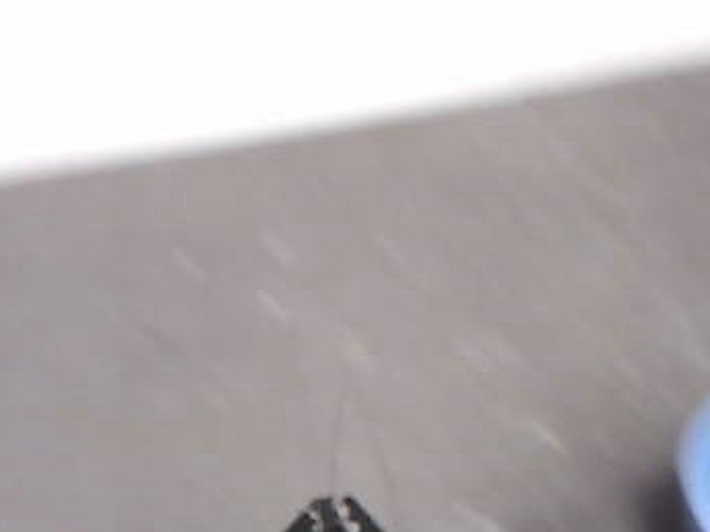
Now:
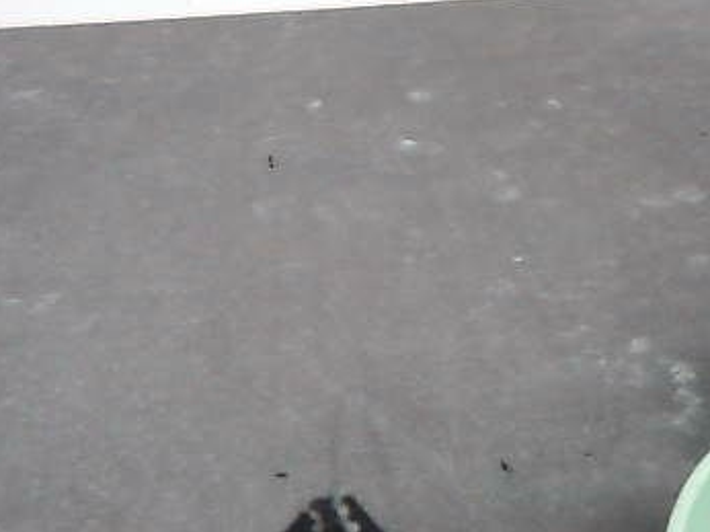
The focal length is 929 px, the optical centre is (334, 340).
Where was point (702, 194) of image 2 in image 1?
[514, 347]
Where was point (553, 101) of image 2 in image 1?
[395, 253]
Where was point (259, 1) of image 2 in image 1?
[136, 153]
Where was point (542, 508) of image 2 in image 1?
out of view
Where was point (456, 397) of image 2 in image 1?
out of view
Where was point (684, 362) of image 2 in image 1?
[497, 522]
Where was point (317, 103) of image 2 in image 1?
[196, 269]
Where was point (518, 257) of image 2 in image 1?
[370, 428]
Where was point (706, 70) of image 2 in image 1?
[520, 208]
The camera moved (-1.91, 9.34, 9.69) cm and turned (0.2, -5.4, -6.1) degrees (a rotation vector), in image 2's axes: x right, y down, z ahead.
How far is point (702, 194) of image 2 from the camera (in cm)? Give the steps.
Same point in image 1: (514, 347)
Lens distortion: small
Corrected for the turn = (514, 347) rotated by (-0.2, 5.4, 6.1) degrees = (605, 375)
Disparity in y = 375 - 194 = 181 px
Pixels from centre = 375 - 340 = 35 px
Depth = (focal length * move down - pixels from centre * move ahead) / disparity = (929 * 9.34 - 35 * 9.69) / 181 = (8676.86 - 339.15) / 181 = 8337.71 / 181 = 46.1 cm
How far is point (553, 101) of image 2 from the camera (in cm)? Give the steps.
Same point in image 1: (395, 253)
Lens distortion: small
Corrected for the turn = (395, 253) rotated by (-0.2, 5.4, 6.1) degrees = (492, 267)
Disparity in y = 267 - 101 = 166 px
Pixels from centre = 267 - 340 = -73 px
Depth = (focal length * move down - pixels from centre * move ahead) / disparity = (929 * 9.34 - (-73) * 9.69) / 166 = (8676.86 - (-707.37)) / 166 = 9384.23 / 166 = 56.5 cm
